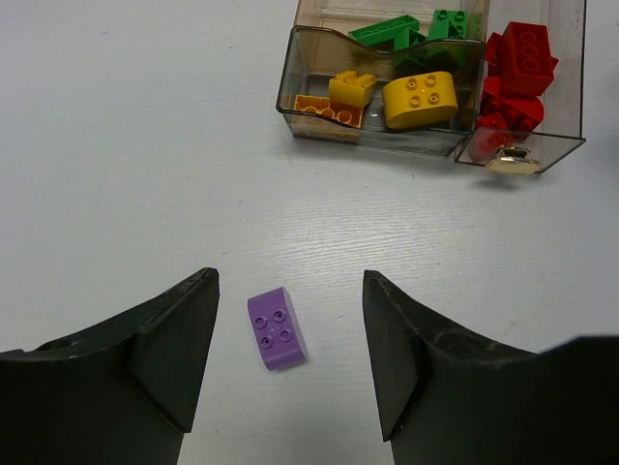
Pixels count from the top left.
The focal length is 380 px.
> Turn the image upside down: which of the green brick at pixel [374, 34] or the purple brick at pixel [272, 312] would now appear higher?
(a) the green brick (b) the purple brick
(b)
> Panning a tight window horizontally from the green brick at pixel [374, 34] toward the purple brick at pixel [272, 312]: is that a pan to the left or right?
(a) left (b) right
(a)
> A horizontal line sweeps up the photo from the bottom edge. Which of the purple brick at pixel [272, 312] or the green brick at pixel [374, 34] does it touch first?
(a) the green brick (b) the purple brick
(b)
